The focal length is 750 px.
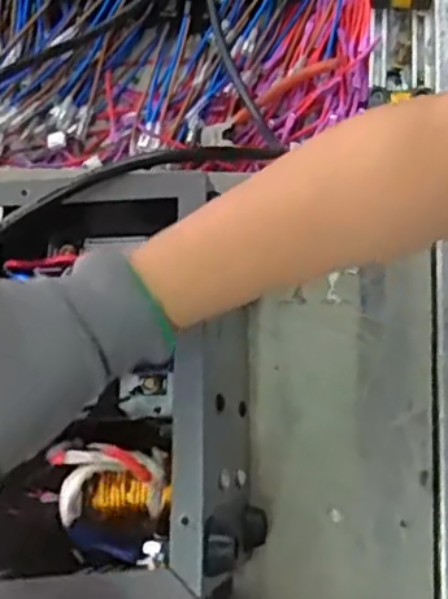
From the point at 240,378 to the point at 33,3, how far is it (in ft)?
1.299

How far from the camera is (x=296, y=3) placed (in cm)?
65.5

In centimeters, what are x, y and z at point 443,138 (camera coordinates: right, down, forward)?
(10.2, -7.4, 33.1)

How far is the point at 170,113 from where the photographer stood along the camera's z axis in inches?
25.61

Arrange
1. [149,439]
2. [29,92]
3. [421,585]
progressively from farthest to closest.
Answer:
[29,92]
[421,585]
[149,439]

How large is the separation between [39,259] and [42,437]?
0.566 feet

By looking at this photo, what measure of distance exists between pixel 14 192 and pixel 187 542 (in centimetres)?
20.3

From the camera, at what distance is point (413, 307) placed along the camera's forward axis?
1.692 feet

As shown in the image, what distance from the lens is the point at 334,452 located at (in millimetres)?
513

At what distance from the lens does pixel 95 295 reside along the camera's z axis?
12.20 inches

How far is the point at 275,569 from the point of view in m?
0.501

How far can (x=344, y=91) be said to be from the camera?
0.611 m

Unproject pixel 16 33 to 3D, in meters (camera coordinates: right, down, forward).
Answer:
(-0.186, -0.240, 0.668)

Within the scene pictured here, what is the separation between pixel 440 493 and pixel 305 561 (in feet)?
0.311

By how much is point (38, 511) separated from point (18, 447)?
14.8cm

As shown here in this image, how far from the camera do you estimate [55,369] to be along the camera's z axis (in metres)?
0.293

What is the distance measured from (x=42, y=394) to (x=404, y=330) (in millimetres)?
296

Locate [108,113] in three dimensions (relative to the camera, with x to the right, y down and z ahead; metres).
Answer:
(-0.101, -0.165, 0.657)

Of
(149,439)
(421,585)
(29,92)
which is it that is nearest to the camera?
(149,439)

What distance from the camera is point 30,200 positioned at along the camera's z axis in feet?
1.369

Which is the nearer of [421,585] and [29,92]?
[421,585]
